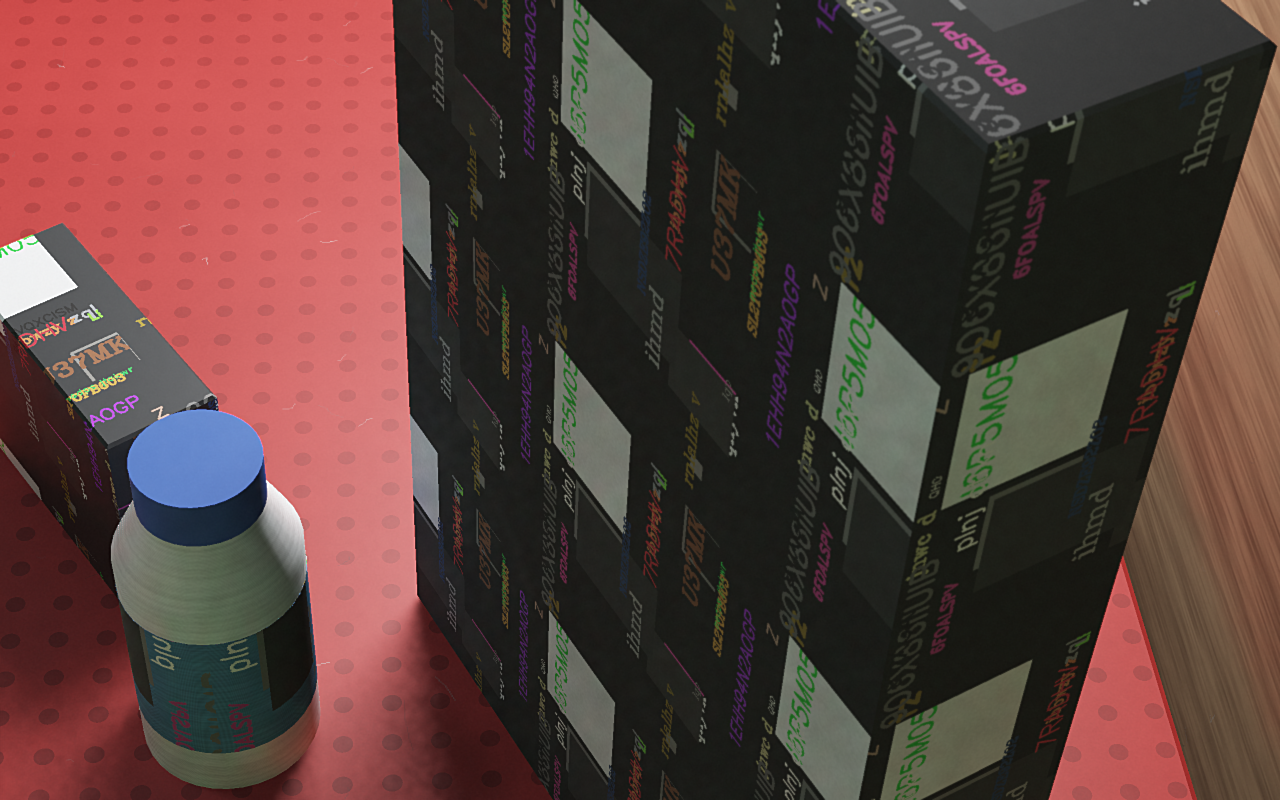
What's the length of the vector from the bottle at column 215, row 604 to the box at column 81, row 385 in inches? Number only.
3.1
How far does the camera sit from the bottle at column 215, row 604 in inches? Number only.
19.9
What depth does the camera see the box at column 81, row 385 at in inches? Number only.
21.8
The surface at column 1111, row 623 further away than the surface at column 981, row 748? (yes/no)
Yes.
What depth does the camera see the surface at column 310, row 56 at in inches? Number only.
30.0
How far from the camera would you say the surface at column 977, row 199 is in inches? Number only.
11.7
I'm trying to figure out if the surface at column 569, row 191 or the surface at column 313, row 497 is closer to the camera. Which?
surface at column 569, row 191
